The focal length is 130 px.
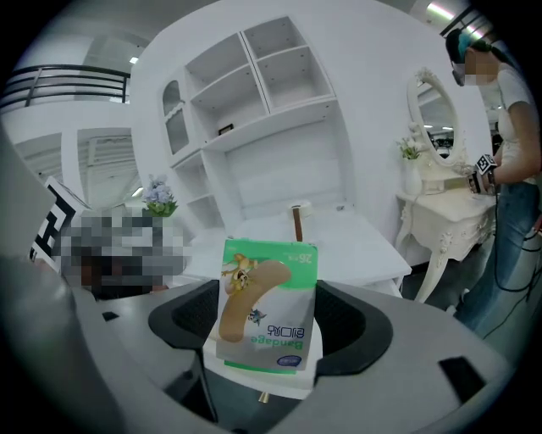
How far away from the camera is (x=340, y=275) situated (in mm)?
265

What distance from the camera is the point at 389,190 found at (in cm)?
66.1

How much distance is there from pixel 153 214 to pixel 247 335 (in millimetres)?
630

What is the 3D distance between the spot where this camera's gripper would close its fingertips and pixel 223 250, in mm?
485

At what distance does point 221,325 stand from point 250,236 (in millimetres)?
546

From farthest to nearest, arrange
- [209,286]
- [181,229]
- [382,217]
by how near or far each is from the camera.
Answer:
[181,229] → [382,217] → [209,286]

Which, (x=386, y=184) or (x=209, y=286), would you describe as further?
(x=386, y=184)

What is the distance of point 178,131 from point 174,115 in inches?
4.46

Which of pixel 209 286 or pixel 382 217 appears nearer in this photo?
pixel 209 286

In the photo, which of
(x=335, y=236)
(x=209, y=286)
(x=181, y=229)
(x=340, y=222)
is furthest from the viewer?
(x=181, y=229)

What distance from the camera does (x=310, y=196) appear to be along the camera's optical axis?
78.6cm

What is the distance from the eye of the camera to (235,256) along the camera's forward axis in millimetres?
89

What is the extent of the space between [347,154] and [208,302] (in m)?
0.674

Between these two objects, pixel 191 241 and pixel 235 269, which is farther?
pixel 191 241

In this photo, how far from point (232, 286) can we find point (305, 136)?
2.712 feet

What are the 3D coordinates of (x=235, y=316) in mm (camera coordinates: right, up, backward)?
(-25, -70, -75)

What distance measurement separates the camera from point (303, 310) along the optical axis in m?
0.076

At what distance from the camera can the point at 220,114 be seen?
72.1 cm

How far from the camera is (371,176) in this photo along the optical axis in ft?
2.195

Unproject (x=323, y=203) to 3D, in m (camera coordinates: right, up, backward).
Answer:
(0.335, 0.086, -0.782)

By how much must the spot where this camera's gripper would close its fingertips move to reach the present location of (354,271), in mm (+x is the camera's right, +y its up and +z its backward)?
(206, -76, -153)

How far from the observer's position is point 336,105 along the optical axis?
1.360 ft

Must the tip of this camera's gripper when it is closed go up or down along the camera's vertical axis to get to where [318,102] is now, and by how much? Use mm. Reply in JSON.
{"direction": "up", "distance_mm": 526}

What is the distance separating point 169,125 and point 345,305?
3.553ft

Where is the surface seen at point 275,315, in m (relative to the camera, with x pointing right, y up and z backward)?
(0.003, -0.067, -0.075)

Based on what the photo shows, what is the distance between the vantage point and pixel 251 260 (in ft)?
0.287

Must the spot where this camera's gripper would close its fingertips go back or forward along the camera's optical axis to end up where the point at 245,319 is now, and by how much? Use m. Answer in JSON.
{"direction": "back", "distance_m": 0.033}
